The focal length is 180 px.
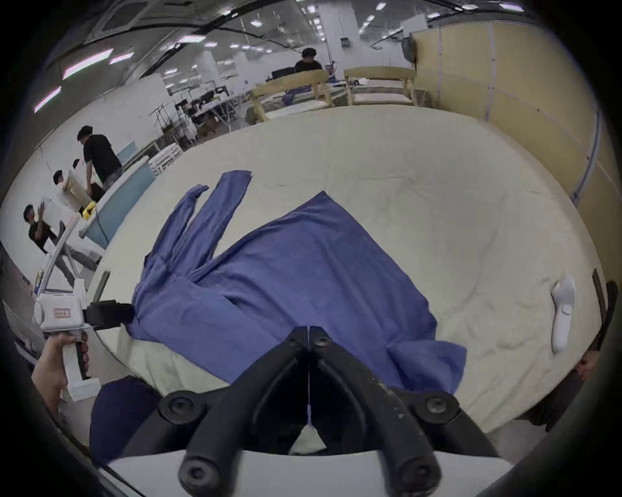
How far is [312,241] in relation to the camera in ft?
0.90

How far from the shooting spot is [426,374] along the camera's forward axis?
0.13 meters

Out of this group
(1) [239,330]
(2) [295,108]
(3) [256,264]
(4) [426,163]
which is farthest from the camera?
(2) [295,108]

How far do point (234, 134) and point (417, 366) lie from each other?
45.96 inches

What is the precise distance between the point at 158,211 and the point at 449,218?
32.10 inches

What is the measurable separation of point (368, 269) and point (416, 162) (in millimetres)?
305

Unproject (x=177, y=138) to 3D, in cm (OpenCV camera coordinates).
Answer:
(-365.0, -303.1, 354.1)

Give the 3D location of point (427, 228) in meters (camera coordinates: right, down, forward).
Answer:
(0.179, -0.031, 0.246)

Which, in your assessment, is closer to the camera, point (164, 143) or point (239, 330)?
point (239, 330)

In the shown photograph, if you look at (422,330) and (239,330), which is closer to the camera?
(422,330)

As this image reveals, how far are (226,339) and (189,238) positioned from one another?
0.25 metres

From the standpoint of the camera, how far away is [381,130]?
48.7cm

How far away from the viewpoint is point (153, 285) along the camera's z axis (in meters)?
0.29

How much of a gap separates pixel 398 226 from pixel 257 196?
0.29m

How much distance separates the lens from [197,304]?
240 mm

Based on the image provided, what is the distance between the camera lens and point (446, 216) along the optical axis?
0.25m

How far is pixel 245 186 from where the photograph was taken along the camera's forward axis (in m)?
0.42

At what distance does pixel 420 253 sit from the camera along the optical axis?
0.23 m

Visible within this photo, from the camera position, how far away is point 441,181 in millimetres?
301

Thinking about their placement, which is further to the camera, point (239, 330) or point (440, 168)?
point (440, 168)

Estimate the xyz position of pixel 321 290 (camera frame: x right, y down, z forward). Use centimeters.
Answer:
(1.3, 5.3, 22.8)

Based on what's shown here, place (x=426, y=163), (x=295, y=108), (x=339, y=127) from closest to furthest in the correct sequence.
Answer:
(x=426, y=163) < (x=339, y=127) < (x=295, y=108)

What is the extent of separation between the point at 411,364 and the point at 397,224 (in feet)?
0.65
